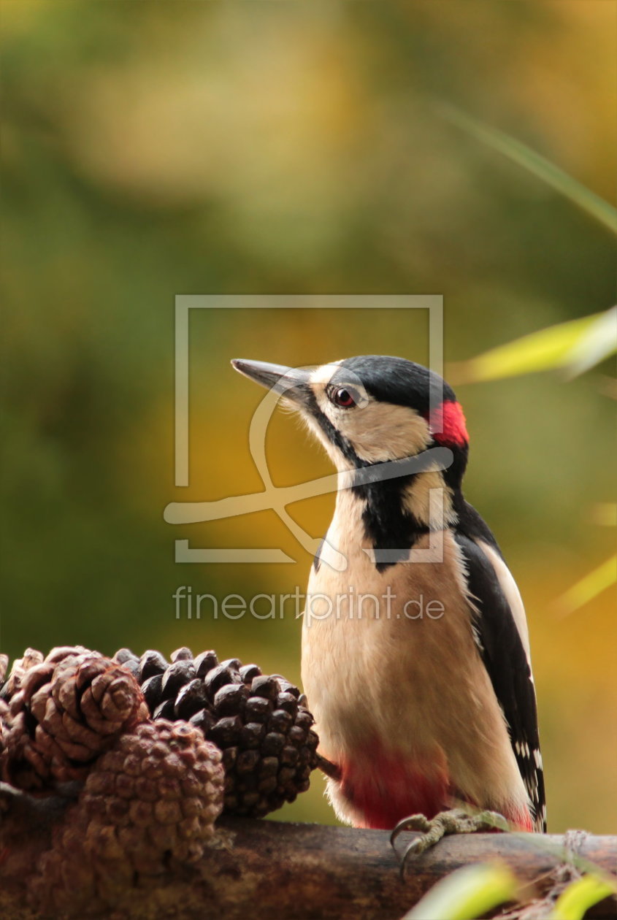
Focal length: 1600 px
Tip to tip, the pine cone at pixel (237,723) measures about 0.057 m.
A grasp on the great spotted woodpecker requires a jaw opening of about 0.063 m.
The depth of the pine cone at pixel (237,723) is 0.394 m.
